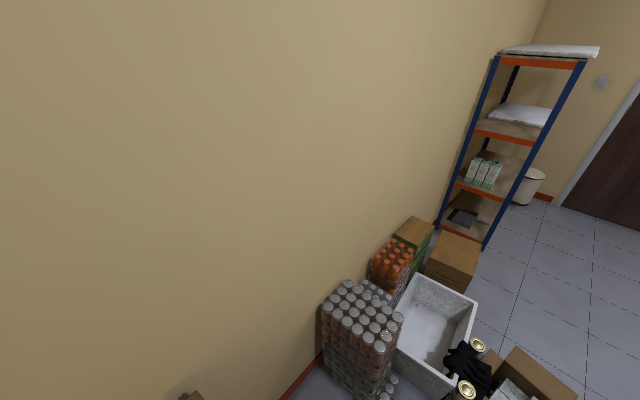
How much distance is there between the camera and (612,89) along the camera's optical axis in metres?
2.177

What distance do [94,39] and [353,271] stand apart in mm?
1274

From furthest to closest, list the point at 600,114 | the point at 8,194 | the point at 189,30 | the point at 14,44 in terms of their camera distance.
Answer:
the point at 600,114, the point at 189,30, the point at 8,194, the point at 14,44

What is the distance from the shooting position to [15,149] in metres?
0.302

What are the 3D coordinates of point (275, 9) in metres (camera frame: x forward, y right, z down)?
(0.466, -0.084, -0.358)

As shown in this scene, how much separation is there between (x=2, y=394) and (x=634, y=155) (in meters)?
3.906

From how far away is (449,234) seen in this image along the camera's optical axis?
182.9cm

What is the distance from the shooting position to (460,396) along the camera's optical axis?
45.23 inches

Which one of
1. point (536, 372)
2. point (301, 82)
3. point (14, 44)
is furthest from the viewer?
point (536, 372)

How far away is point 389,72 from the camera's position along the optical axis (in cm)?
82.9

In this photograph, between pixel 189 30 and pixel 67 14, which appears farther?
pixel 189 30

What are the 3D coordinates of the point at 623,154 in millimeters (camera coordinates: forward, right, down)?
(2294, 2810, -421)

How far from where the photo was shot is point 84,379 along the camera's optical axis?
0.482 meters

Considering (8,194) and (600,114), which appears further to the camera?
(600,114)

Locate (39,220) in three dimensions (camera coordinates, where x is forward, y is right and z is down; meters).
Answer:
(0.344, -0.389, 0.028)

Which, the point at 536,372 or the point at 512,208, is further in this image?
the point at 512,208

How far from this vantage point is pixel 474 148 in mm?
2471

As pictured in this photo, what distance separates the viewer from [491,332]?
1643 mm

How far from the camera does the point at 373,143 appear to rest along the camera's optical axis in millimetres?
942

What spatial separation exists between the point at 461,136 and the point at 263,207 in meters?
1.818

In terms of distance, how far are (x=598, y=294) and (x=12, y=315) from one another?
118.68 inches

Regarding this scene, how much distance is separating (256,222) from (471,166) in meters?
1.994

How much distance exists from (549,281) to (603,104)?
5.619ft
